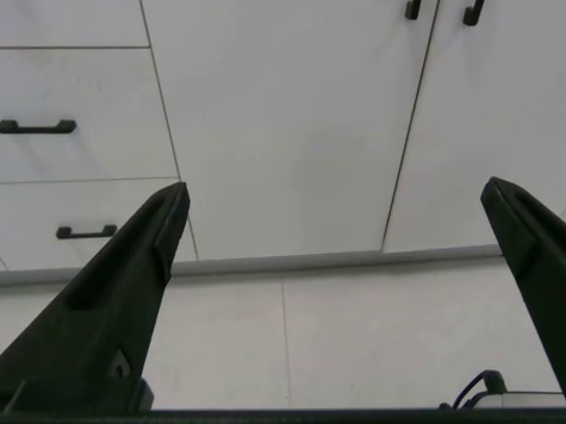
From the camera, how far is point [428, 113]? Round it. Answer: about 61 centimetres
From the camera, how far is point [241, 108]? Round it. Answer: about 59 centimetres
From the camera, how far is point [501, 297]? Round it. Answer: about 84 centimetres
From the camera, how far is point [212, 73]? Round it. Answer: about 56 centimetres
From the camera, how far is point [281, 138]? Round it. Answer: about 63 centimetres
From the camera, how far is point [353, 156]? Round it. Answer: about 66 centimetres
